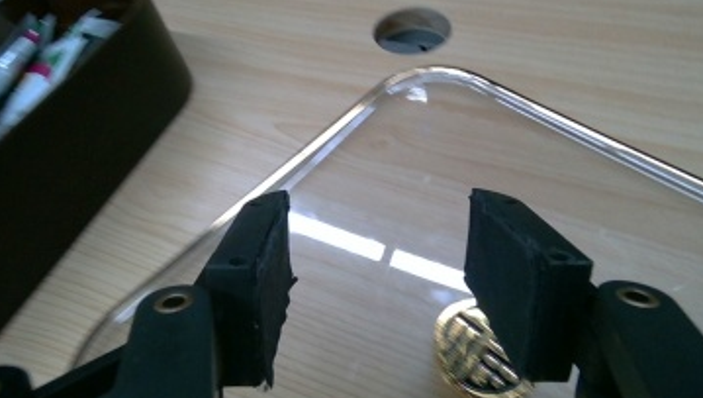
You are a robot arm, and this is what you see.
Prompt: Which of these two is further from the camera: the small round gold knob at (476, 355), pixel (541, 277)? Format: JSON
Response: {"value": "small round gold knob at (476, 355)"}

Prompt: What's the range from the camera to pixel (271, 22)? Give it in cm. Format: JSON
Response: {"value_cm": 30.0}

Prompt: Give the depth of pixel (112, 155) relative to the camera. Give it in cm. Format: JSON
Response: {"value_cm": 22.0}

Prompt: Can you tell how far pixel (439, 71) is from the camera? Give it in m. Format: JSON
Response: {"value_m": 0.251}

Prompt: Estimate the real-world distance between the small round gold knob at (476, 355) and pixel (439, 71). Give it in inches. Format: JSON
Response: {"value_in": 6.3}

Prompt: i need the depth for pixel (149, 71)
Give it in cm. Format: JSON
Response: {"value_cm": 22.8}

